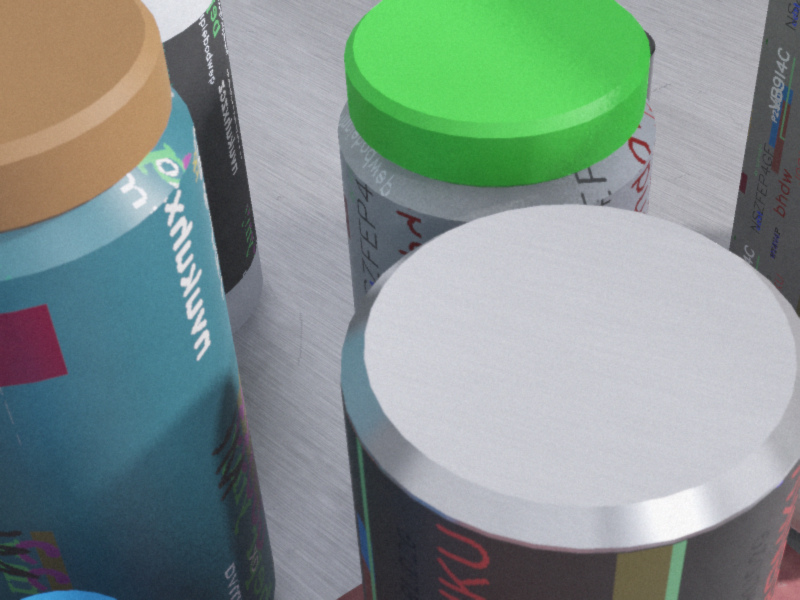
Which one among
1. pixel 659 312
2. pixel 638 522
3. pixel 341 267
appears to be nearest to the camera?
pixel 638 522

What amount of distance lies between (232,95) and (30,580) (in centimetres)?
14.3

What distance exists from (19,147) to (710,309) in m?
0.107

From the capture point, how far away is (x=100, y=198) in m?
0.200

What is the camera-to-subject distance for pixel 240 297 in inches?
14.45

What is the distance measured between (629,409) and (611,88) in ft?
0.259

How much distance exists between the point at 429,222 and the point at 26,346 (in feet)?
0.282

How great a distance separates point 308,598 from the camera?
0.305 m

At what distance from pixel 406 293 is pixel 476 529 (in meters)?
0.045

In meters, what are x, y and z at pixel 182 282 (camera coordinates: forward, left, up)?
(0.218, 0.036, 0.003)

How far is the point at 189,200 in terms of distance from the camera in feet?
0.707

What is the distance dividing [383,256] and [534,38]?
0.175ft

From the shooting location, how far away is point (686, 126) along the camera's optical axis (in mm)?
432

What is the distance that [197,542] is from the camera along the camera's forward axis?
0.828 feet

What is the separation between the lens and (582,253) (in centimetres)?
22.0

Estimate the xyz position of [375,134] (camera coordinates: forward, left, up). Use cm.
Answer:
(25.8, 0.5, 3.2)

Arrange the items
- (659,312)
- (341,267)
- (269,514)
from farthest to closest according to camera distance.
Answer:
(341,267)
(269,514)
(659,312)

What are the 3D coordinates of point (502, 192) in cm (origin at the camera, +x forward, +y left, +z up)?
(25.4, -2.0, 2.1)

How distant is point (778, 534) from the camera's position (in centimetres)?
20.3

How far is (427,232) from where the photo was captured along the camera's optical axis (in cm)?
26.0

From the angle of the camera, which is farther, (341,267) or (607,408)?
(341,267)

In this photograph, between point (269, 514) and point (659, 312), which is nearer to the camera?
point (659, 312)
